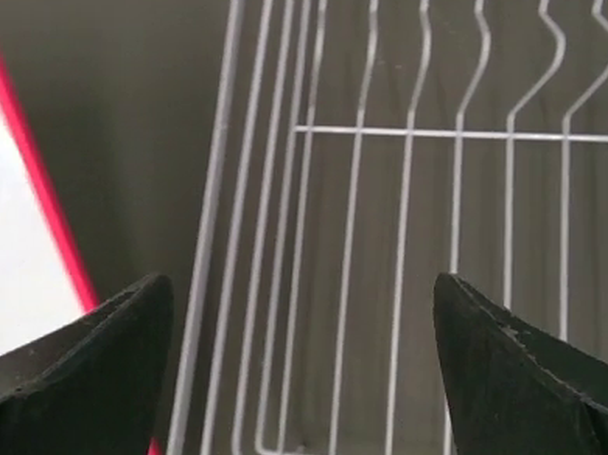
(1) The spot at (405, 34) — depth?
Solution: Around 40 cm.
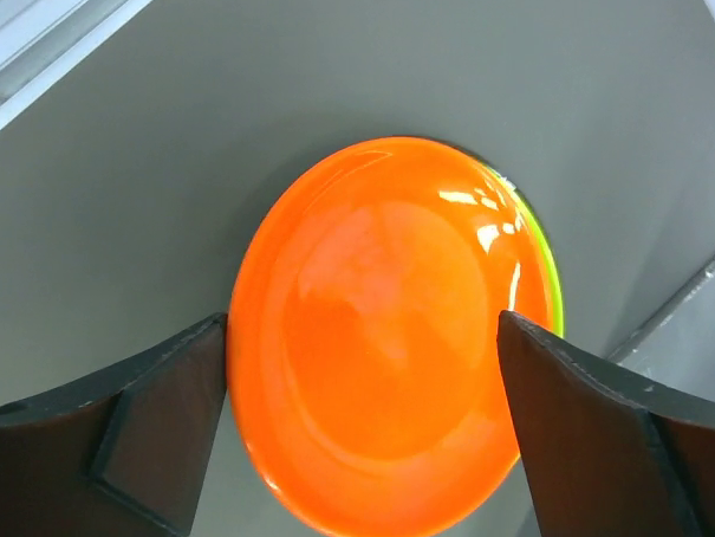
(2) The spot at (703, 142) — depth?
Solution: Around 32 cm.
